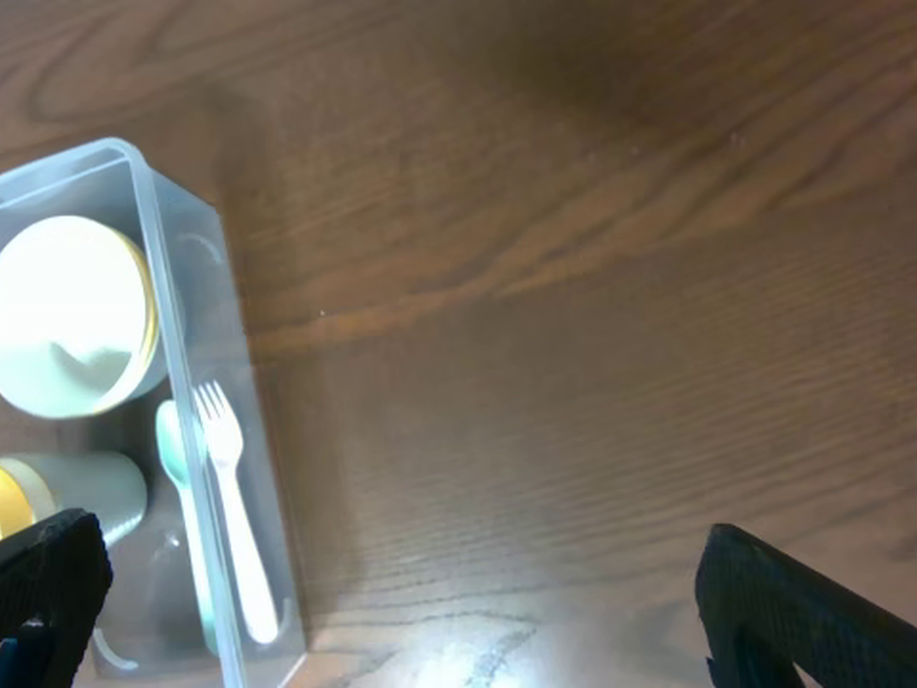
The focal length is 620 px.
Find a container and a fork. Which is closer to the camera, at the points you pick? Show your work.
Container: pixel (96, 182), depth ≈ 33.5 cm
Fork: pixel (222, 430), depth ≈ 39.1 cm
Comparison: 33.5 < 39.1
Closer to the camera: container
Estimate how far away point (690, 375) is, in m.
0.324
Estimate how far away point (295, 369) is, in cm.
38.5
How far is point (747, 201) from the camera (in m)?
0.322
